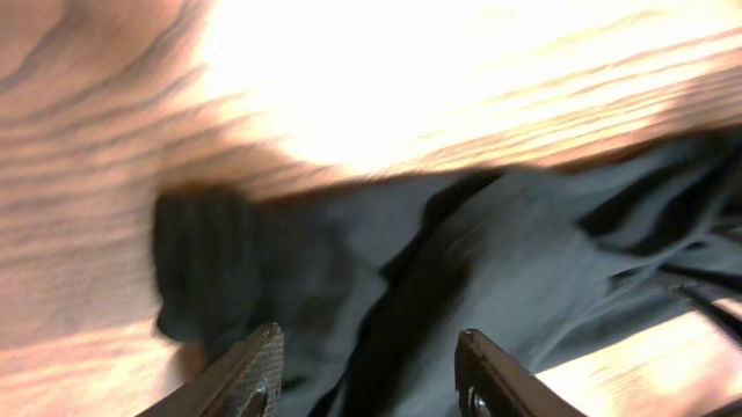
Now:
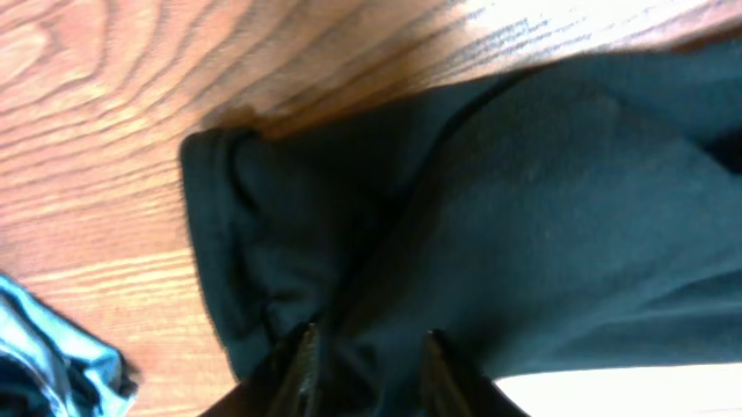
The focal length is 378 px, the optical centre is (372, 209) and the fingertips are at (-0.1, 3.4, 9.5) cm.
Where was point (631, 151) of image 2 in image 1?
[560, 238]
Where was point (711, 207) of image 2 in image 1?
[592, 271]
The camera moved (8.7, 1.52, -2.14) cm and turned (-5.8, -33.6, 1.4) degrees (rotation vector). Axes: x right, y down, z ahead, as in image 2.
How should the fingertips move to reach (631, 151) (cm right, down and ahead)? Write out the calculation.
Same point in image 1: (560, 238)
Lens distortion: small
Without the rotation = (560, 238) rotated by (5.8, 33.6, -1.4) degrees = (1027, 193)
Disparity in x = 1027 - 631 = 396 px
Pixels from centre = 1027 - 372 = 655 px
Depth = (focal length × move right - pixels from centre × move ahead) / disparity = (378 × 8.7 - 655 × (-2.14)) / 396 = (3288.6 - (-1401.7)) / 396 = 4690.3 / 396 = 11.8 cm
Right of the camera = (x - centre x) × depth / focal length = (631 - 372) × 11.8 / 378 = 8.1 cm
Down from the camera = (y - centre y) × depth / focal length = (151 - 209) × 11.8 / 378 = -1.8 cm
From the fingertips = (right, down, depth) - fingertips = (8.1, -1.8, 11.8) - (-0.1, 3.4, 9.5) = (8.2, -5.2, 2.3) cm
Would the fingertips close on that exact spot? no
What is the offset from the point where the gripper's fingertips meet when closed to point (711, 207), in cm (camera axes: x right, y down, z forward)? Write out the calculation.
Same point in image 1: (592, 271)
Lens distortion: small
Without the rotation = (592, 271) rotated by (5.8, 33.6, -1.4) degrees = (1131, 256)
Disparity in x = 1131 - 711 = 420 px
Pixels from centre = 1131 - 372 = 759 px
Depth = (focal length × move right - pixels from centre × move ahead) / disparity = (378 × 8.7 - 759 × (-2.14)) / 420 = (3288.6 - (-1624.26)) / 420 = 4912.86 / 420 = 11.7 cm
Right of the camera = (x - centre x) × depth / focal length = (711 - 372) × 11.7 / 378 = 10.5 cm
Down from the camera = (y - centre y) × depth / focal length = (207 - 209) × 11.7 / 378 = -0.1 cm
From the fingertips = (right, down, depth) - fingertips = (10.5, -0.1, 11.7) - (-0.1, 3.4, 9.5) = (10.6, -3.5, 2.2) cm
Would the fingertips close on that exact spot? no
